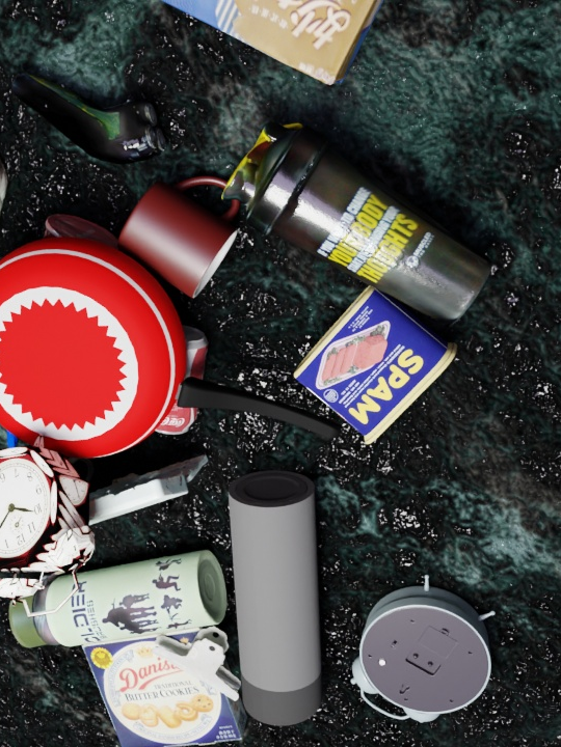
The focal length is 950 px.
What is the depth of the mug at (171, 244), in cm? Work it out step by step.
Opposite edges: (221, 179), (153, 270)
Physical size parallel to the image plane ≈ 10.2 cm
Apparent size = √((221 - 153)² + (270 - 179)²) = 114 px
Depth = focal length × physical size / apparent size = 950 × 10.2 / 114 = 85.0 cm
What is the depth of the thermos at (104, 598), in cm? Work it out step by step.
Opposite edges: (9, 622), (226, 585)
Physical size parallel to the image plane ≈ 23.2 cm
Apparent size = √((226 - 9)² + (622 - 585)²) = 220 px
Depth = focal length × physical size / apparent size = 950 × 23.2 / 220 = 100.2 cm
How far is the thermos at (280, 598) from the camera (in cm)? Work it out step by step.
Opposite edges: (271, 471), (282, 726)
Physical size parallel to the image plane ≈ 25.3 cm
Apparent size = √((282 - 271)² + (726 - 471)²) = 255 px
Depth = focal length × physical size / apparent size = 950 × 25.3 / 255 = 94.3 cm
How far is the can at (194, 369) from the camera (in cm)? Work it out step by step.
Opposite edges: (200, 330), (171, 435)
Physical size parallel to the image plane ≈ 10.4 cm
Apparent size = √((200 - 171)² + (435 - 330)²) = 109 px
Depth = focal length × physical size / apparent size = 950 × 10.4 / 109 = 90.6 cm
